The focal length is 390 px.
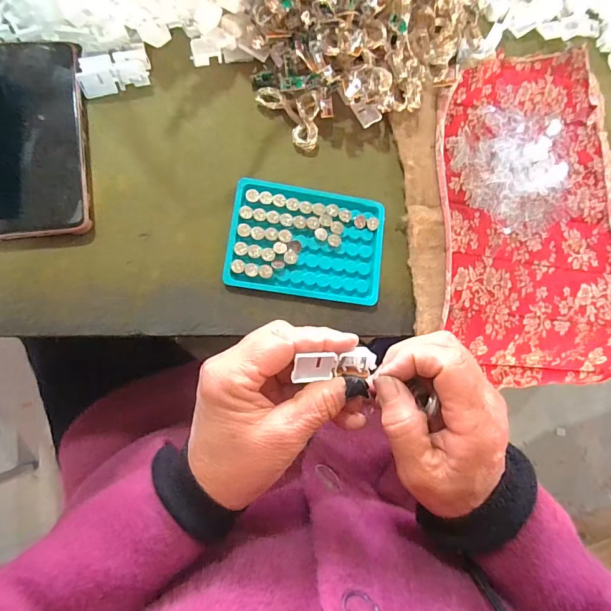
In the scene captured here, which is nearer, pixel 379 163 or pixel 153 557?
pixel 153 557

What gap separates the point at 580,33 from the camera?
42.3 cm

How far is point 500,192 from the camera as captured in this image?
367mm

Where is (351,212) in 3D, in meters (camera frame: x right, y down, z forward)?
(0.041, -0.082, 0.345)

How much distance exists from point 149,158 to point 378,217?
8.06 inches

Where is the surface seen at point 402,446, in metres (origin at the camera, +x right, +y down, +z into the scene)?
(0.058, 0.084, 0.233)

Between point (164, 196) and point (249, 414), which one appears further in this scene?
point (164, 196)

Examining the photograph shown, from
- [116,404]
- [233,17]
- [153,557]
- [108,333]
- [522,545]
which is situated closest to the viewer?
[153,557]

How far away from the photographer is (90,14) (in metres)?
0.311

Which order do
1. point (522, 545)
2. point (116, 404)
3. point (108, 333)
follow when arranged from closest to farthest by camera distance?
point (522, 545)
point (108, 333)
point (116, 404)

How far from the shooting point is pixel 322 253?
13.28 inches

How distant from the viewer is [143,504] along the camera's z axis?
0.222 metres

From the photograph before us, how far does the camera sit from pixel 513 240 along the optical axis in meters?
0.364

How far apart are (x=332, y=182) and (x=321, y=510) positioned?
10.68 inches

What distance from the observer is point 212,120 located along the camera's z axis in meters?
0.349

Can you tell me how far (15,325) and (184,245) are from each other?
5.44 inches

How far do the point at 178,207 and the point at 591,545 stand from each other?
111.2cm

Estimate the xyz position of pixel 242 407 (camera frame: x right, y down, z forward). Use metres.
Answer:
(-0.035, 0.057, 0.219)

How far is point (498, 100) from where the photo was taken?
15.14 inches

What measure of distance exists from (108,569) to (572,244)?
439 millimetres

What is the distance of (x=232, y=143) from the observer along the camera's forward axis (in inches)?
13.74

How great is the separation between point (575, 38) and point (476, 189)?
0.229 m

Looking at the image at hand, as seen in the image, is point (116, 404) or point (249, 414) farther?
point (116, 404)
